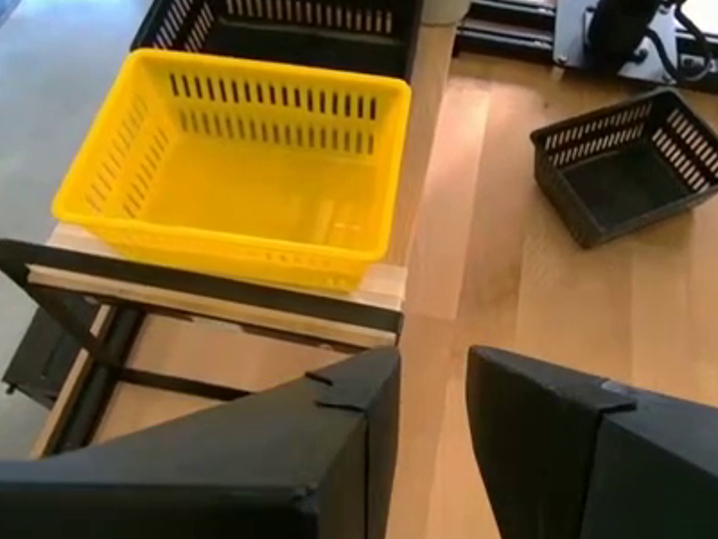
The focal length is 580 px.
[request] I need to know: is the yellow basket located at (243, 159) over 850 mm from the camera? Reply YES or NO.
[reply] NO
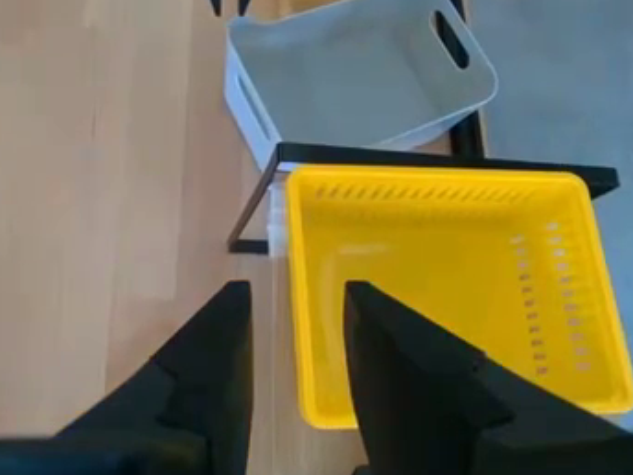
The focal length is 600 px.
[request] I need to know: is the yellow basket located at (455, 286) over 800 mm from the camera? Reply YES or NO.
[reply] NO
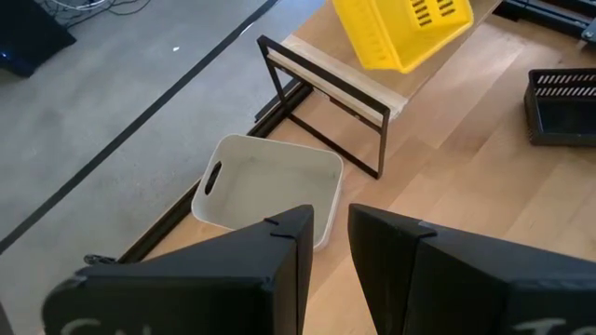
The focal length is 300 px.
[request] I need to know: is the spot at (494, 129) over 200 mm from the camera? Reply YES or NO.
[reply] YES
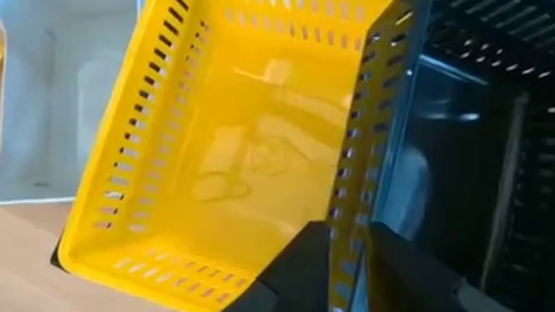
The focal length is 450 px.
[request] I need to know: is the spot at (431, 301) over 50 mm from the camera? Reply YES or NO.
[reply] YES
